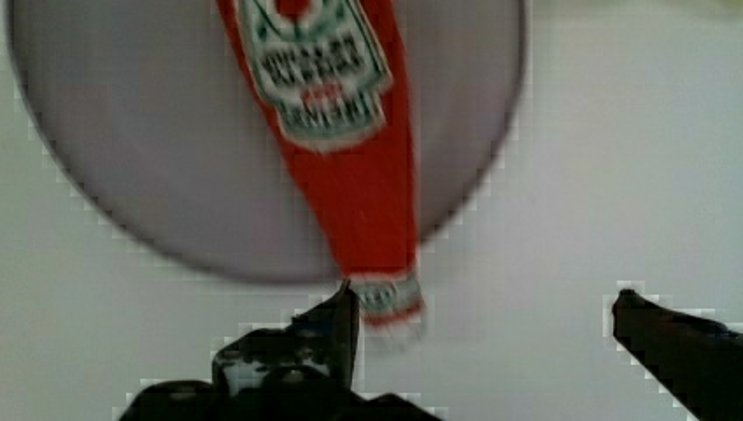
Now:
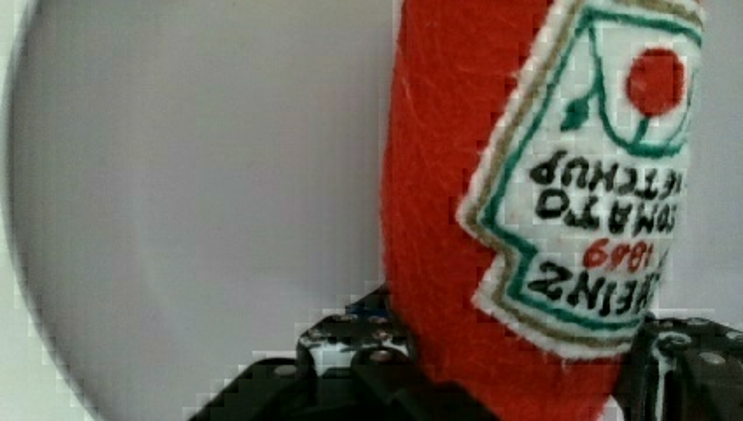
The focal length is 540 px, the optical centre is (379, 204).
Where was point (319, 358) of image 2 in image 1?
moved
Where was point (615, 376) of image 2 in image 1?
moved
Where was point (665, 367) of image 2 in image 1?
moved
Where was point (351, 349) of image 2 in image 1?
on the gripper
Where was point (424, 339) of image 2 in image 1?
moved
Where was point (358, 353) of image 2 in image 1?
on the gripper
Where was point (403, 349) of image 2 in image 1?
on the gripper
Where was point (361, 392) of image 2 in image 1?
on the gripper
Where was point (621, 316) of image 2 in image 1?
moved
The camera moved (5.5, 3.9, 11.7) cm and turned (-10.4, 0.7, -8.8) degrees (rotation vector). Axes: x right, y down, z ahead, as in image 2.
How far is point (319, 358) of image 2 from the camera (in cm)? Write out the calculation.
In image 1: it moved, so can't triangulate
Depth ≈ 11.8 cm
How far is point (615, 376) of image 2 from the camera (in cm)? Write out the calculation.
In image 1: it moved, so can't triangulate
Depth ≈ 12.8 cm
